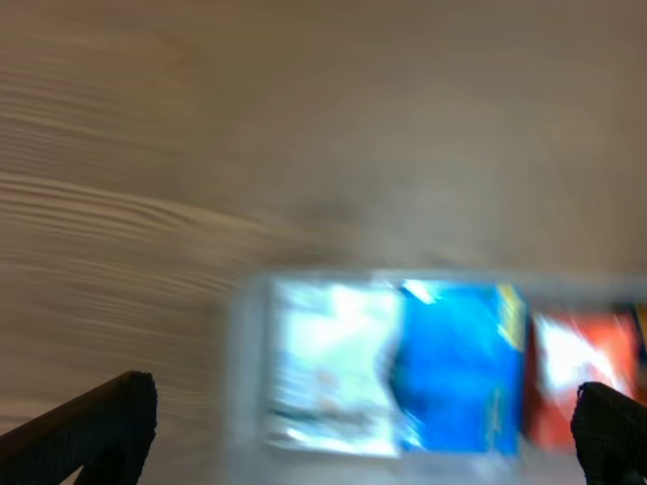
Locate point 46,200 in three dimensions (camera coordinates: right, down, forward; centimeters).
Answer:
(-21.1, -3.2, 35.2)

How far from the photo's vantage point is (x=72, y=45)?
360 millimetres

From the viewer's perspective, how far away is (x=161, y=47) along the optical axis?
356 millimetres

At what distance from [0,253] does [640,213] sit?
49.9cm

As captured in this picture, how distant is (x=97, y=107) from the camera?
1.166 ft

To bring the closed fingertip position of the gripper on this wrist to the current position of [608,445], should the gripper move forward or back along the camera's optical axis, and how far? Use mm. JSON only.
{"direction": "back", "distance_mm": 18}

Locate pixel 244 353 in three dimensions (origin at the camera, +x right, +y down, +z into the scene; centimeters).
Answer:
(-5.9, 8.4, 33.7)

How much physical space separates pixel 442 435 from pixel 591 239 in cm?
19.2

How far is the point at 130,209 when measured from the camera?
0.349m

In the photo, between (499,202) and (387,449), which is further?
(499,202)

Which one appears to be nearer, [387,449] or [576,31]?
[387,449]

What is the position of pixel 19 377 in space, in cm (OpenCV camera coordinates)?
(-22.5, 10.1, 34.4)

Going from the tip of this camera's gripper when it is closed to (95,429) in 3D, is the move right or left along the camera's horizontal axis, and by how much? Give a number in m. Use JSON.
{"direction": "left", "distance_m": 0.047}

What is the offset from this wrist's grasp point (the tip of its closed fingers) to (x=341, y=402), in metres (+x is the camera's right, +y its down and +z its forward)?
(0.005, 0.073, 0.197)

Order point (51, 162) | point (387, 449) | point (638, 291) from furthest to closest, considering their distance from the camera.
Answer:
point (51, 162), point (638, 291), point (387, 449)

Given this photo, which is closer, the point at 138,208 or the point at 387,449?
the point at 387,449

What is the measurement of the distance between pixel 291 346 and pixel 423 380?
0.094 m

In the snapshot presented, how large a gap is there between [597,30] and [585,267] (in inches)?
7.75

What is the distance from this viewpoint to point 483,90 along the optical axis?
34.2 centimetres

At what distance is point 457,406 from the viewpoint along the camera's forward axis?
29.3cm

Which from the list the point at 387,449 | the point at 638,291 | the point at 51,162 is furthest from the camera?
the point at 51,162

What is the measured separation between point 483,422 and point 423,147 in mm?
207

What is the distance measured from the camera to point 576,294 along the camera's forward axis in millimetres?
326

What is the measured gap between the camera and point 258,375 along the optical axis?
335 mm

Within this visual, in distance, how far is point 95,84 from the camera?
35.7 centimetres

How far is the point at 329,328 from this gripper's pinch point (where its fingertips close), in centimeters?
20.3

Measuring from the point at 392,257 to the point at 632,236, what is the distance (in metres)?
0.194
